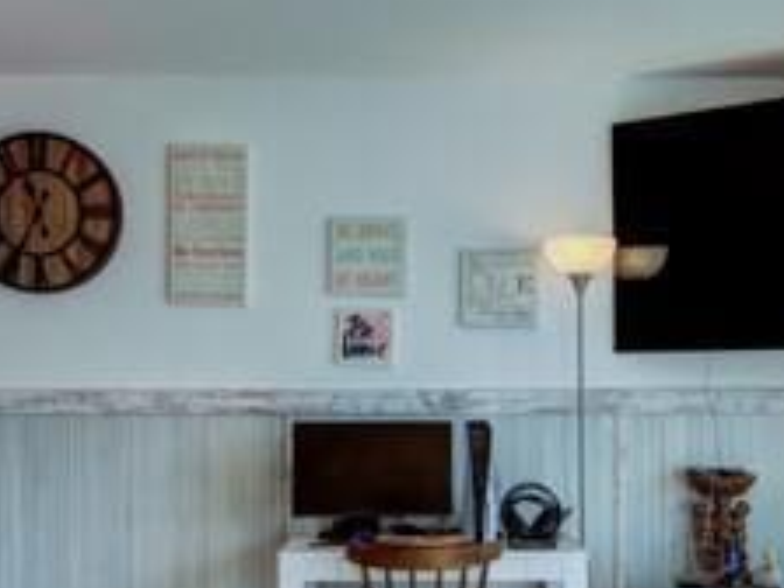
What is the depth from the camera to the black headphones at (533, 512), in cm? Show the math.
Opposite edges: (498, 512), (569, 512)
True size across the line of sight ≈ 24.1 cm
Size in pixels = 569 - 498 = 71 px
Focal length ≈ 1070 px
Depth = focal length × true size / size in pixels = 1070 × 24.1 / 71 = 363.2 cm
